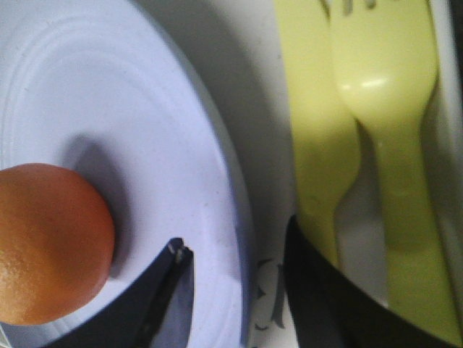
Work out how far the gripper fingertips are from the plate at pixel (103, 101). Measure in cm. A rough figure will do. Answer: 10 centimetres
In image terms, is the orange left of the end effector? Answer: Yes
Would the gripper still be short of the orange after advancing 5 centimetres in the direction it points? Answer: No
